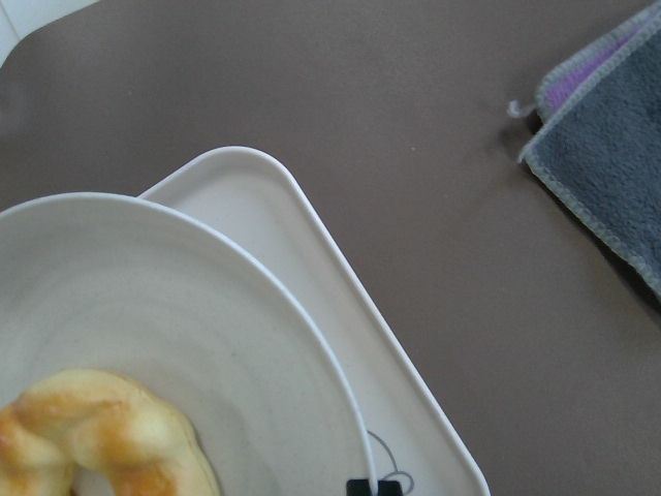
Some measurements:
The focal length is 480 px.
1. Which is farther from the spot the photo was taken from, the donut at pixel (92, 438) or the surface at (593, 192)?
The surface at (593, 192) lies farther out.
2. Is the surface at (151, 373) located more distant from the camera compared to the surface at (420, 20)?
no
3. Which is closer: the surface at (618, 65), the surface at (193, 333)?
The surface at (193, 333) is the nearer one.
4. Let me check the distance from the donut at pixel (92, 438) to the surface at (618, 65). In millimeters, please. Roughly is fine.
Looks like 270 mm.
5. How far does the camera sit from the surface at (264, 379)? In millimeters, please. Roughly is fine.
Maybe 180 mm.
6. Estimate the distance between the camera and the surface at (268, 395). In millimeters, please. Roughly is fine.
About 180 mm.
